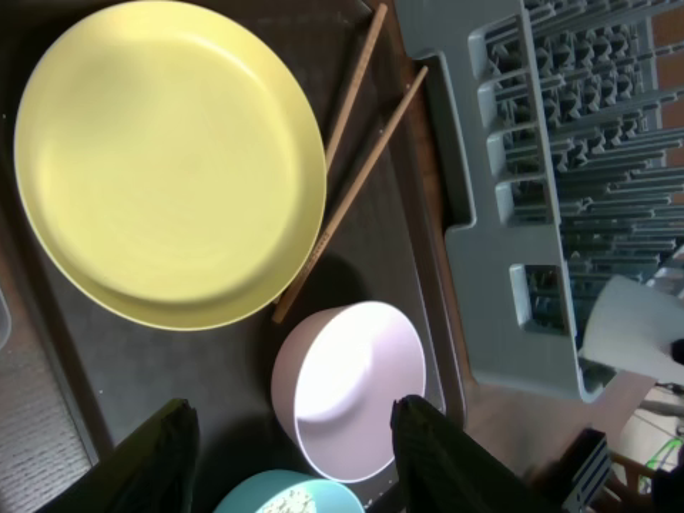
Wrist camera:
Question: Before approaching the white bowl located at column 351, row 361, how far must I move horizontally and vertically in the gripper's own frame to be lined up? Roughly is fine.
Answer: The sideways and vertical offset from the gripper's axis to the white bowl located at column 351, row 361 is 48 mm to the right and 157 mm down.

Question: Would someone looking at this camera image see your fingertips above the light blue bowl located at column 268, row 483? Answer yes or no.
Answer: Yes.

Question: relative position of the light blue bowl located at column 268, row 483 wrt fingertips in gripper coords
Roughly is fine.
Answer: The fingertips need to go 13 mm to the left, 179 mm down and 124 mm forward.

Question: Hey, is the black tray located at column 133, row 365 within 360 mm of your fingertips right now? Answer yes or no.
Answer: Yes.

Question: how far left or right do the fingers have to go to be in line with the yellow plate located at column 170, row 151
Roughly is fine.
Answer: Around 71 mm to the left.

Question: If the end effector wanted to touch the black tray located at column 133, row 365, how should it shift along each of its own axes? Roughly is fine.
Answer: The TCP reaches the black tray located at column 133, row 365 after a tool-frame translation of 90 mm to the left, 101 mm down and 141 mm forward.

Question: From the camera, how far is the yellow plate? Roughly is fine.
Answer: I'd say 277 mm.

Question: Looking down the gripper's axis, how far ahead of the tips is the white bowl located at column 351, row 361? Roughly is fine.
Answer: About 215 mm, forward only.

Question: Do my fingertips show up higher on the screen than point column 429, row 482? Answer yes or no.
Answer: Yes.

